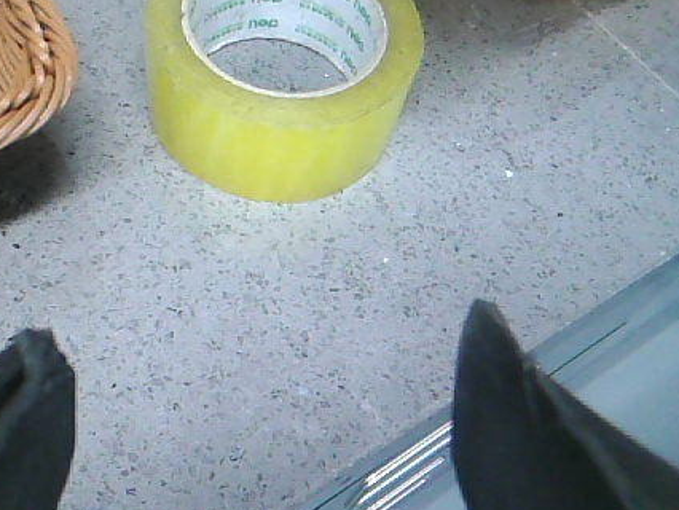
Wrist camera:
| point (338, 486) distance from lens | 27.6 cm |
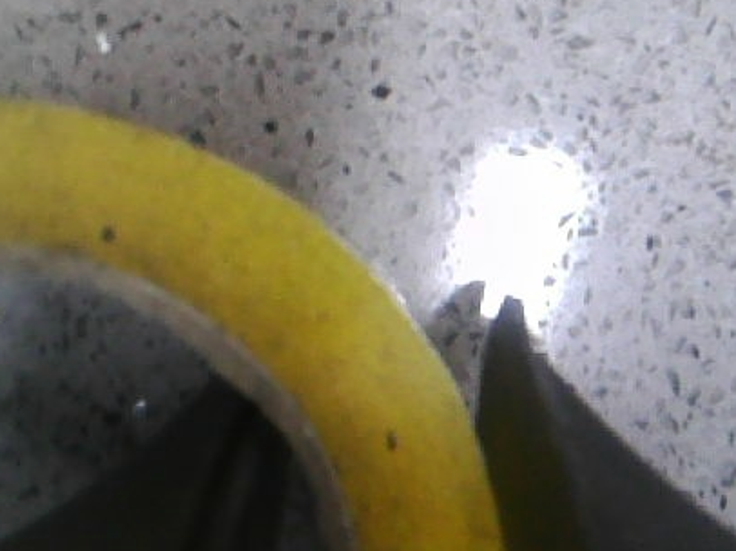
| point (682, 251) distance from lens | 14.1 cm |
